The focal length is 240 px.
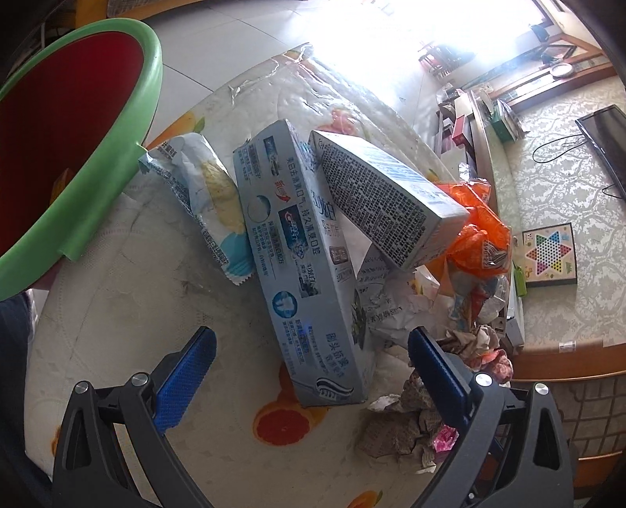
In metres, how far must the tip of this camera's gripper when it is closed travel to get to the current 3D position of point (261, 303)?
0.032

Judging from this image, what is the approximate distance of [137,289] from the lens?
0.328ft

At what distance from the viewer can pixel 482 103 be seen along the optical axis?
1130mm

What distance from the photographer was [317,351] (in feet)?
0.335

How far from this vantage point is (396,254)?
0.385ft

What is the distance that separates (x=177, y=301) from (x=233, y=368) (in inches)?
1.89

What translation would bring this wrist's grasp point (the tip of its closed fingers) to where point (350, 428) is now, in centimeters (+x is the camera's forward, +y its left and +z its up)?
(1.8, -2.8, -9.0)

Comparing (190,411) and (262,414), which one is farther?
(262,414)

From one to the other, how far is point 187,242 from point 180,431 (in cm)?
10.9

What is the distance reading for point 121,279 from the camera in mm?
96

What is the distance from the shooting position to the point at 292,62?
186 millimetres

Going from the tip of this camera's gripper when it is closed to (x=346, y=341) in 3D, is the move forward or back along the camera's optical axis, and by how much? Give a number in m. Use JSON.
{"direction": "back", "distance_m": 0.032}

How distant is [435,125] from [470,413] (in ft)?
6.532

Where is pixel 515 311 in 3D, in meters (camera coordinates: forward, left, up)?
(0.521, -0.608, -0.146)

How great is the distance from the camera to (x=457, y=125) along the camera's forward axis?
1.078m

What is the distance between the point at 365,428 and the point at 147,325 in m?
0.170

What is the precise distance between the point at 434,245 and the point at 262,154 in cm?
9.8

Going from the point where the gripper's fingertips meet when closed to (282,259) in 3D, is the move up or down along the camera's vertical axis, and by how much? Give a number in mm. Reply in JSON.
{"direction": "up", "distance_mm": 36}

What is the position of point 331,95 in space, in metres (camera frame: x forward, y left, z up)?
(0.204, -0.019, 0.173)

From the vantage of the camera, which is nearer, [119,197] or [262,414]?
[119,197]

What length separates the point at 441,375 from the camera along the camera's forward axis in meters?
0.074

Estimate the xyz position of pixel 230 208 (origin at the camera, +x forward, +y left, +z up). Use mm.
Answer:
(110, 40, 27)

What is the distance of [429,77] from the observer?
1872 mm

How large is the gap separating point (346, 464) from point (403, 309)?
0.136 m

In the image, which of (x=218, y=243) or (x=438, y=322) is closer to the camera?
(x=218, y=243)

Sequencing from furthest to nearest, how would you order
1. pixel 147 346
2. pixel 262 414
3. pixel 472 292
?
pixel 472 292
pixel 262 414
pixel 147 346

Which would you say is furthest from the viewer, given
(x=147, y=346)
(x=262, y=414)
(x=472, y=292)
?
(x=472, y=292)
